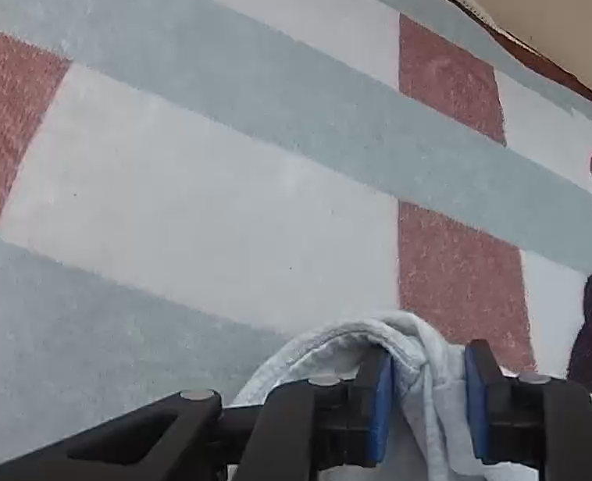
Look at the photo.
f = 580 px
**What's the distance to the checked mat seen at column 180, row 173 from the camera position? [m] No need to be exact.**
0.20 m

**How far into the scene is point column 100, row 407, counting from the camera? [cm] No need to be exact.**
15 cm

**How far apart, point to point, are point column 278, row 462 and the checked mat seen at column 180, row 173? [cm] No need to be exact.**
14 cm

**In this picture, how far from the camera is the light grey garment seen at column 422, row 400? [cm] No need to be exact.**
15 cm

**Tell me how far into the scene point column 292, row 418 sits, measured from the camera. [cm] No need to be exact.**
9 cm

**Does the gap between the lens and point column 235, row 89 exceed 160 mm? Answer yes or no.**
yes

